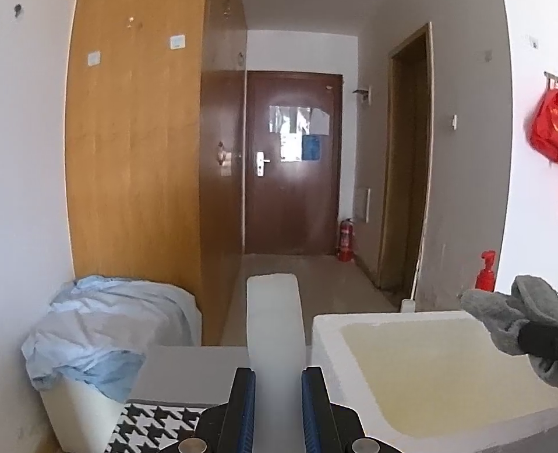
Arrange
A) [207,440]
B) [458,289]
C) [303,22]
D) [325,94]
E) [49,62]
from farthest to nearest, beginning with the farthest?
[325,94] → [303,22] → [458,289] → [49,62] → [207,440]

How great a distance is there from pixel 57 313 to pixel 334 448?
136.3 cm

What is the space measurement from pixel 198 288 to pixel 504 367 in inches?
50.84

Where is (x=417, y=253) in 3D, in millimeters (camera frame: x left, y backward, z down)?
(-910, -2241, 158)

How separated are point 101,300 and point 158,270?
27.1 cm

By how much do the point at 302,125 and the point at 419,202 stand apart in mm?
1864

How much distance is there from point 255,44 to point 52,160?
302.5cm

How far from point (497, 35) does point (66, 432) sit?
2.414 metres

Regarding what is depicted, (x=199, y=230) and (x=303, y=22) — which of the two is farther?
(x=303, y=22)

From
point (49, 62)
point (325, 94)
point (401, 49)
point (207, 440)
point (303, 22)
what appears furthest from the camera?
point (325, 94)

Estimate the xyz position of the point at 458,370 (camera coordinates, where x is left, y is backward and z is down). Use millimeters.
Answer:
(-175, -295, 133)

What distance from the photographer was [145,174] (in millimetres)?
1334

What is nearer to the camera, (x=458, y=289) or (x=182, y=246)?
(x=182, y=246)

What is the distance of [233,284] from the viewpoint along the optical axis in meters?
2.754

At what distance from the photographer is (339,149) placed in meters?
3.836

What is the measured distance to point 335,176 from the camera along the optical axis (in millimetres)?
3887

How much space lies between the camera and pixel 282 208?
3.918 m

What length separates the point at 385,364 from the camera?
0.287 meters

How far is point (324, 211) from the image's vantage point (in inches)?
155.50

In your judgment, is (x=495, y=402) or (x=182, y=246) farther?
(x=182, y=246)

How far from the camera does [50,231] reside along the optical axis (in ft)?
3.938

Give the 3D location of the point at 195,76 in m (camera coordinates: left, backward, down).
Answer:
(0.312, -1.277, -0.587)

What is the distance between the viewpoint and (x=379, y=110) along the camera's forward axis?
3008 millimetres
